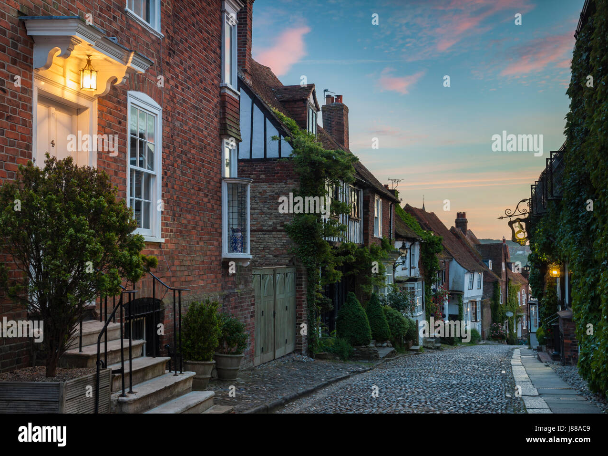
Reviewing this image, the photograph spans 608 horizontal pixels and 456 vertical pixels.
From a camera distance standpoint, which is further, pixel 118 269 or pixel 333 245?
pixel 333 245

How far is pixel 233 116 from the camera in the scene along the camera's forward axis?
11.0 m

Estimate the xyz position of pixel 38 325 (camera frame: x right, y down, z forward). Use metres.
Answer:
(-2.63, 0.96, 5.43)

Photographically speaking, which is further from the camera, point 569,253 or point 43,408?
point 569,253

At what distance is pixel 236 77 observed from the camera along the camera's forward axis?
1101 cm

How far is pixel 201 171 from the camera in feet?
32.1

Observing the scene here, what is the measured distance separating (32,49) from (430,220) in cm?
3839

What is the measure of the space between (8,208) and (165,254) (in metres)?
3.85

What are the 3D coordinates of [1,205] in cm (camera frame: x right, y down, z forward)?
(-264, -20, 478)

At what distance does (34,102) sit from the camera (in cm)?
580

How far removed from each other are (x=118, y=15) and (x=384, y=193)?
17767mm

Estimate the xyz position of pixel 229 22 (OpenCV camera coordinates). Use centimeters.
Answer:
(-150, -416, 1104)

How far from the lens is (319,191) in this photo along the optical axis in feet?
50.2

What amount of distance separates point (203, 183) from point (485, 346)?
27523 mm

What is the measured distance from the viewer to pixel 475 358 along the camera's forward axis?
19154 mm

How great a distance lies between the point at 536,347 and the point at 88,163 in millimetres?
20360

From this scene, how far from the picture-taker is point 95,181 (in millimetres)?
5161

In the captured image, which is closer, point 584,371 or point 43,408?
point 43,408

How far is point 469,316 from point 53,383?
41.0 meters

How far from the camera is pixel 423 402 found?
9.16 m

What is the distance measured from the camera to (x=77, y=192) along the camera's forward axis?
4.97 metres
